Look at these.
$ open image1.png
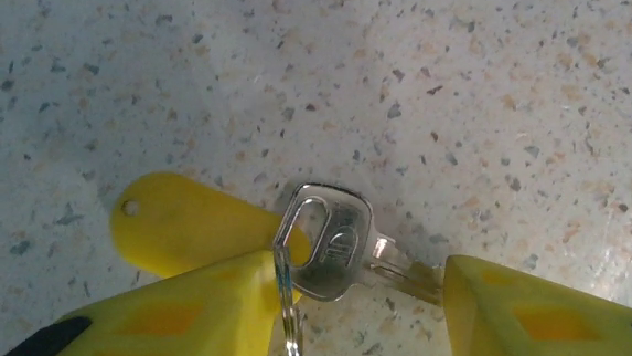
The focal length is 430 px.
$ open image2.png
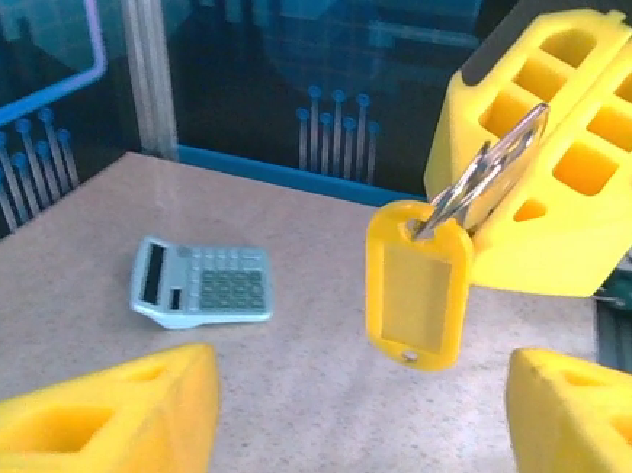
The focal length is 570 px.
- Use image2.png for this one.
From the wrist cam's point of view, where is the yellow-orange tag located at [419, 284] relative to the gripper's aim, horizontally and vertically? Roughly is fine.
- right: 1 centimetre, up: 0 centimetres
